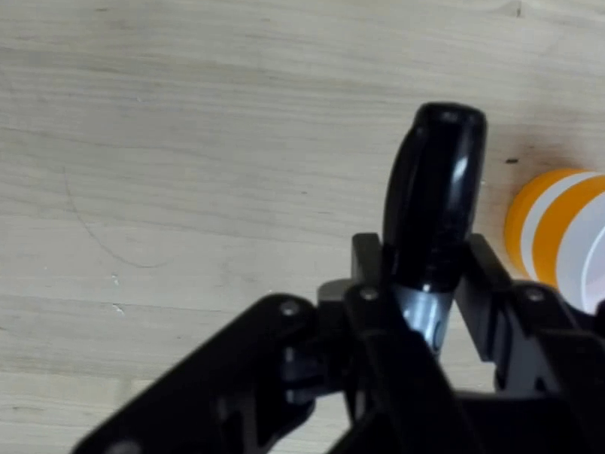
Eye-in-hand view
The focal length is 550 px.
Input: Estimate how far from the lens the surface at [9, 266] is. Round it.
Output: 28 centimetres.
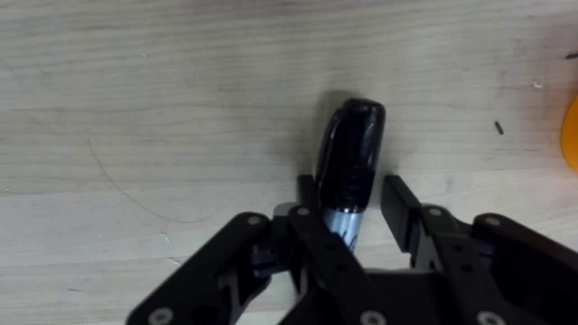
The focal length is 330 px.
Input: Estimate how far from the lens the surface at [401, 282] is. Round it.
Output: 9 centimetres.
